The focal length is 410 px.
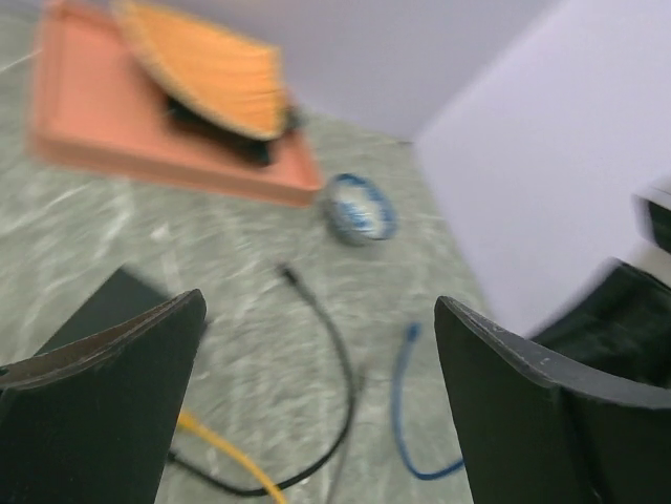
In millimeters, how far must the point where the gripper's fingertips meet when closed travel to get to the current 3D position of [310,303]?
376

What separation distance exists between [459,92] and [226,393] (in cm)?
78.0

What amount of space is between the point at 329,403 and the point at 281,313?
0.117 metres

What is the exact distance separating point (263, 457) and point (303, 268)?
23.8 cm

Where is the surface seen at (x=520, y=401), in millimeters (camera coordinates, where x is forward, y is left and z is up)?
(81, -37, -29)

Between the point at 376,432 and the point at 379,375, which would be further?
the point at 379,375

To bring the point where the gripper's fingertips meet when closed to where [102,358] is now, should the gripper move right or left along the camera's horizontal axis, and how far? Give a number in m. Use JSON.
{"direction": "left", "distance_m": 0.043}

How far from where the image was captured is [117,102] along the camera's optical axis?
18.96 inches

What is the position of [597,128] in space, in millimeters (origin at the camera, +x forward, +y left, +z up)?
(700, -454, 217)

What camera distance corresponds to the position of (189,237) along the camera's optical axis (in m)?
0.463

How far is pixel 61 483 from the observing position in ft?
0.247

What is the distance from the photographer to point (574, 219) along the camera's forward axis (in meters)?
0.729

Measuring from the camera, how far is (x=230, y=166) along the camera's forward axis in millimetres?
537

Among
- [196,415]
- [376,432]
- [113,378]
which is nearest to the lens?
[113,378]

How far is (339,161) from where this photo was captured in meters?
0.742

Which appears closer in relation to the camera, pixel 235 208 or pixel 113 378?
pixel 113 378

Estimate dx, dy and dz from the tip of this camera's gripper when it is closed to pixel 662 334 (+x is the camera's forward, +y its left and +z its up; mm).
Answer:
(81, -192, -28)

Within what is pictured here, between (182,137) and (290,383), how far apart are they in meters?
0.330

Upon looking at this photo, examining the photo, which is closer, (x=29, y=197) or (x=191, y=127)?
(x=29, y=197)

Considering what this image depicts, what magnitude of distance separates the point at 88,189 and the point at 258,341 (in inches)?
9.31

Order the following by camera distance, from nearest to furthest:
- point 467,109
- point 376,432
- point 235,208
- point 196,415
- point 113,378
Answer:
1. point 113,378
2. point 196,415
3. point 376,432
4. point 235,208
5. point 467,109

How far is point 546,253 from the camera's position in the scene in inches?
30.10

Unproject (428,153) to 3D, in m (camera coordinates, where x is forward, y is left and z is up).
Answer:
(0.955, -0.220, 0.235)

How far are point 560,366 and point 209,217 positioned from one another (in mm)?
462

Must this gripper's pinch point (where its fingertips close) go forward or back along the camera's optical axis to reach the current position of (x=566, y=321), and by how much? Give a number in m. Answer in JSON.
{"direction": "forward", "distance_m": 0.118}

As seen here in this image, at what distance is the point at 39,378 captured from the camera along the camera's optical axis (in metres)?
0.073

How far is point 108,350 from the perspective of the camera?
9.1 centimetres
